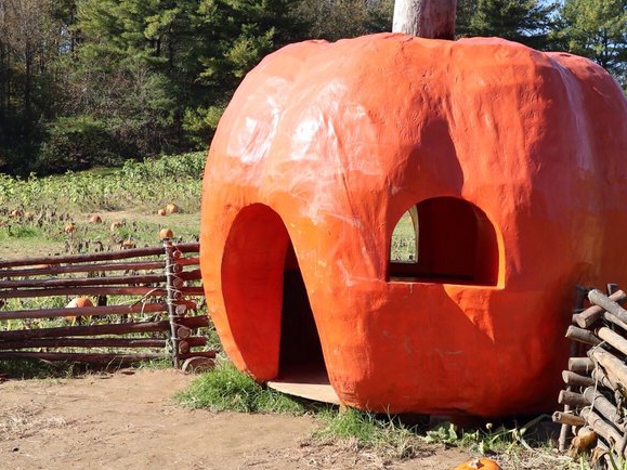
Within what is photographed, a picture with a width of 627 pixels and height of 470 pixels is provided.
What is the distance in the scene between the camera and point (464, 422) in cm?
597

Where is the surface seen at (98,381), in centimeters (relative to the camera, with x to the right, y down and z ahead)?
(-180, 123, 753)

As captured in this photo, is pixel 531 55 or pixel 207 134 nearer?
pixel 531 55

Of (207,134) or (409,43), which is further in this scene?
(207,134)

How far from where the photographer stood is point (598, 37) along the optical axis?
4547cm

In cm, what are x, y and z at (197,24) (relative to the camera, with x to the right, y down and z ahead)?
(-447, -813, 3442)

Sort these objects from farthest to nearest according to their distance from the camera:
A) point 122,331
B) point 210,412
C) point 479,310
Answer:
point 122,331 > point 210,412 > point 479,310

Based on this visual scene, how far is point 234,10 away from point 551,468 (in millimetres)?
30813

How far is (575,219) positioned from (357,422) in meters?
1.89

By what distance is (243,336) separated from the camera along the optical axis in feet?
21.8

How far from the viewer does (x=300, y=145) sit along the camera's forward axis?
5814mm

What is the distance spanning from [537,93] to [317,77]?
56.8 inches

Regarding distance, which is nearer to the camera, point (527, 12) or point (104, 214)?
point (104, 214)

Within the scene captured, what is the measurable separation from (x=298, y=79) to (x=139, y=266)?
2.81 m

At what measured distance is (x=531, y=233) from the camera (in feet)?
17.9

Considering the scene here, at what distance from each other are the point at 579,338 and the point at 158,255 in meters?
4.38

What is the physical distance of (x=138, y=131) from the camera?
3589 cm

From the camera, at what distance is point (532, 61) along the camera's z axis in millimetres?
5789

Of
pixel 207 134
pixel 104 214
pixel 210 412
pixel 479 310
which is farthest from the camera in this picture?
pixel 207 134

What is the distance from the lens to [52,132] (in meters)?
34.8

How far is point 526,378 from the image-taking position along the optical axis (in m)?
5.67

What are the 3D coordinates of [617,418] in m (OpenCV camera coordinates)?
(1.64, 0.99, 4.94)

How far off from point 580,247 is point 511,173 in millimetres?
658
